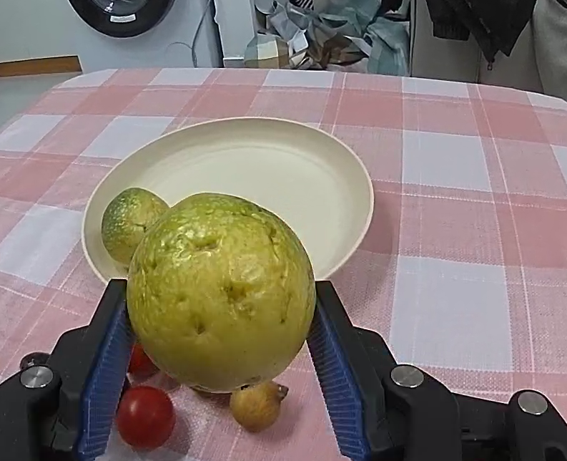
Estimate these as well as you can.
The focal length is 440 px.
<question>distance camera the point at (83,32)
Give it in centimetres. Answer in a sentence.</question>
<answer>From the lens, the point at (83,32) is about 135.7 cm away.</answer>
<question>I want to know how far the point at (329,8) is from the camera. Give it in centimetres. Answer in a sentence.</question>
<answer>The depth of the point at (329,8) is 156.3 cm.</answer>
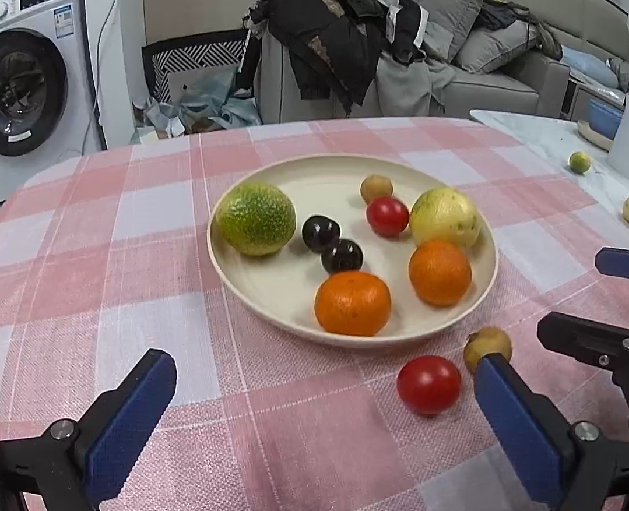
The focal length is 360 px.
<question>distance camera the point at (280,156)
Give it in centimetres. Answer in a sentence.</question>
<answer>From the lens, the point at (280,156) is about 35.9 cm away.</answer>
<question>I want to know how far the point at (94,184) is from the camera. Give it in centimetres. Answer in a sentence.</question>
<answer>The depth of the point at (94,184) is 31.5 cm.</answer>
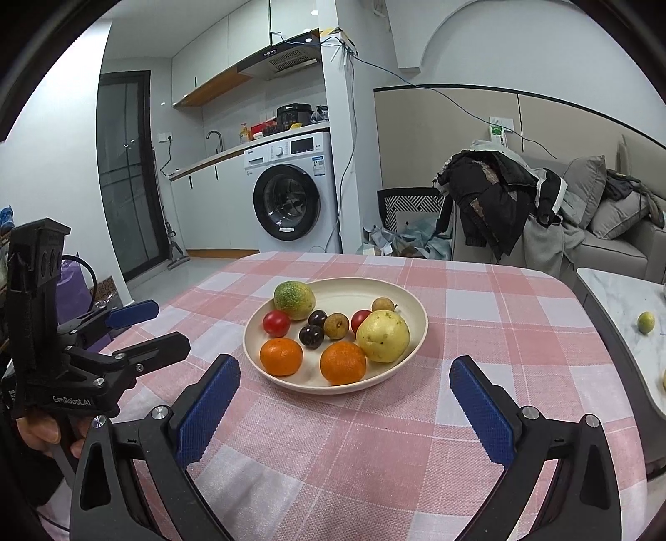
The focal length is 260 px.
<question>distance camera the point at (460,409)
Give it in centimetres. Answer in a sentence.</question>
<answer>From the lens, the point at (460,409) is about 17.1 cm away.</answer>
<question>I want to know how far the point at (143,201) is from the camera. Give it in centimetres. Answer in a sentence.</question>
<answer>The depth of the point at (143,201) is 165.8 cm.</answer>
